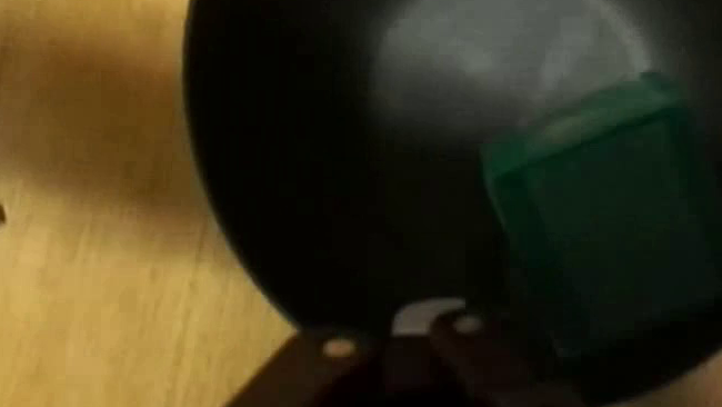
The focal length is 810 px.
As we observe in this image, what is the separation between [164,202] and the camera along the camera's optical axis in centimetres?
31.7

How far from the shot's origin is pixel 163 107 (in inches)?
12.58

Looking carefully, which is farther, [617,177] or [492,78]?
[492,78]

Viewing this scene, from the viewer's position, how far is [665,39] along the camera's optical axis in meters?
0.263

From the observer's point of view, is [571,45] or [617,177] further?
[571,45]

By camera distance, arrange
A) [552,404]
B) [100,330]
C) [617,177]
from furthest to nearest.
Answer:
[100,330] → [617,177] → [552,404]

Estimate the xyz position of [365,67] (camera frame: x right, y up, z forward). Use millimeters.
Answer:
(3, 48, 293)

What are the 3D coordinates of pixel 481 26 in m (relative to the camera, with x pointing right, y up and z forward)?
(0.043, 0.063, 0.291)

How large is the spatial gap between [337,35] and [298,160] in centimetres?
4.5

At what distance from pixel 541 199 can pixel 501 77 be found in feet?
0.505

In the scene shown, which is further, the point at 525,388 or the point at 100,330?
the point at 100,330

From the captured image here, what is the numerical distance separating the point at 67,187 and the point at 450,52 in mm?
151

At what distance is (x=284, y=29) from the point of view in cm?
26.5

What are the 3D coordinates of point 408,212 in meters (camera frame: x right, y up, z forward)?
(0.017, -0.003, 0.288)

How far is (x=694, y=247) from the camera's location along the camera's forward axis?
0.476 feet

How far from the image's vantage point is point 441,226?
0.288m

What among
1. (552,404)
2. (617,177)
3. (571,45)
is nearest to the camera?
(552,404)

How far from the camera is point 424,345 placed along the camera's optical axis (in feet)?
0.407

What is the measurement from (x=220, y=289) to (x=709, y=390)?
0.184m

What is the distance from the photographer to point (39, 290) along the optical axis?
323 millimetres

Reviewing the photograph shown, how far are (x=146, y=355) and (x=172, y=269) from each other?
33 millimetres

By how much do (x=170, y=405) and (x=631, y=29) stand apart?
0.705 ft

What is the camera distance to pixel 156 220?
1.042 ft
